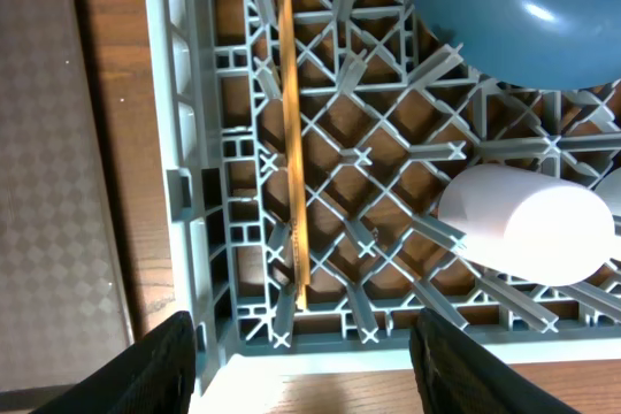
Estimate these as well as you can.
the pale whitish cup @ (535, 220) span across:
2.3 inches
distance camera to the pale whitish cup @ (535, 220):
7.7 inches
